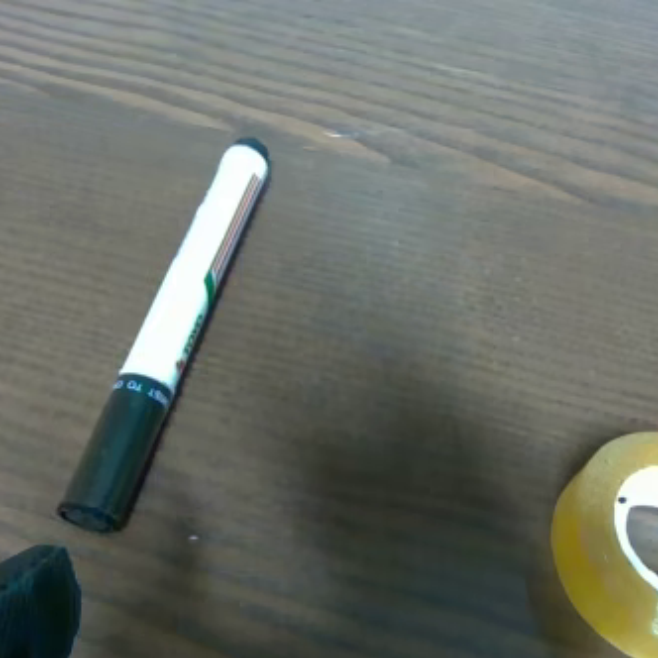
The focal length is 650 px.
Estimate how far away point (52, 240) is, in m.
0.210
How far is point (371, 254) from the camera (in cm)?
22.0
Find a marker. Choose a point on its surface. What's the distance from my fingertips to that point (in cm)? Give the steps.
Where the fingertips would meet: pixel (364, 585), depth: about 9.5 cm
Marker: pixel (96, 506), depth: about 15.4 cm
Ahead = object depth - fingertip depth = 15.4 - 9.5 = 5.9 cm
Right of the fingertips: about -6.5 cm
Down from the fingertips: about 0.2 cm
Straight-line distance = sqrt(ahead^2 + right^2 + down^2) = sqrt(5.9^2 + (-6.5)^2 + 0.2^2) = 8.8 cm
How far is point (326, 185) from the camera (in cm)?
23.6
